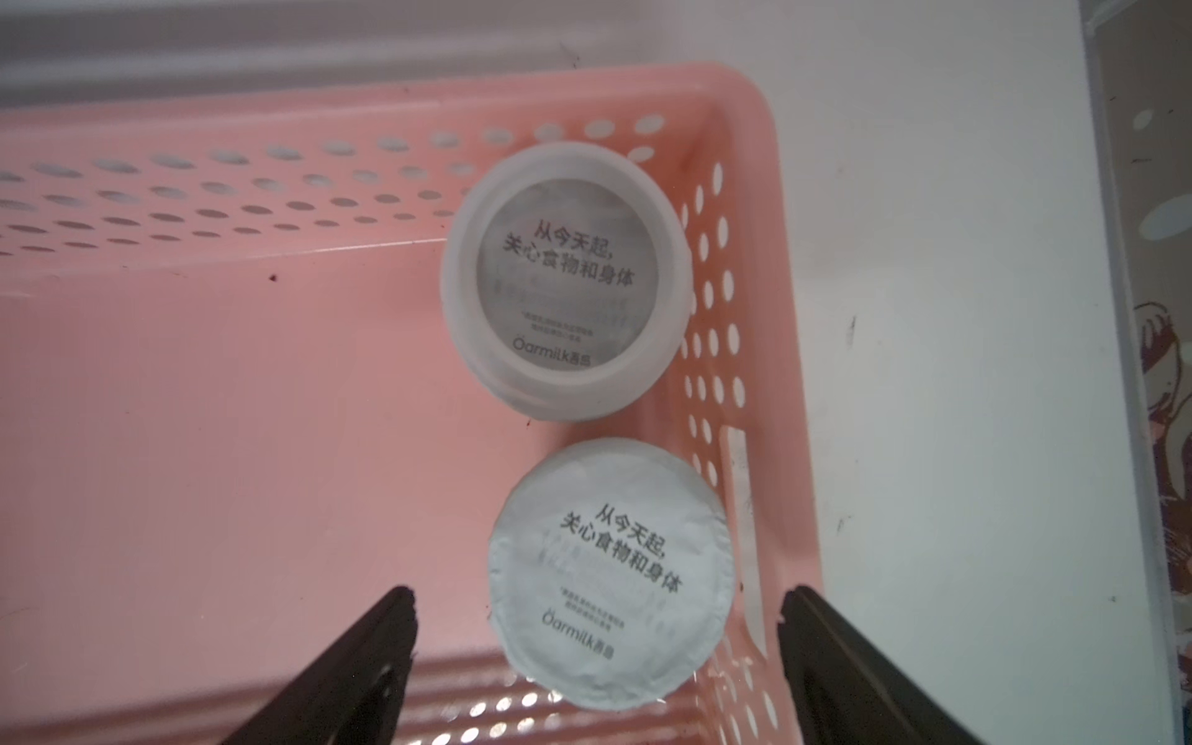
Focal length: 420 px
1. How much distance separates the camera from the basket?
approximately 0.18 m
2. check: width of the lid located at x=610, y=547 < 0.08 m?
yes
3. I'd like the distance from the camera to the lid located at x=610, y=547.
approximately 0.11 m
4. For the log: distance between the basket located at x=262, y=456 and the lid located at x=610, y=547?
approximately 0.16 m
